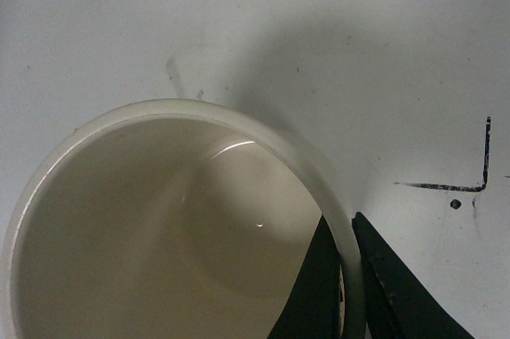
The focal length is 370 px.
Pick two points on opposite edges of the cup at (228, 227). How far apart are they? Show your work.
Actual size: about 8.5 cm
Endpoints: (9, 227), (350, 227)
Size in the image = 350 - 9 = 341 px
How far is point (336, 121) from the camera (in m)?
0.183
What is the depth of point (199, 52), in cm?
19.8
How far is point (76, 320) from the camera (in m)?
0.105
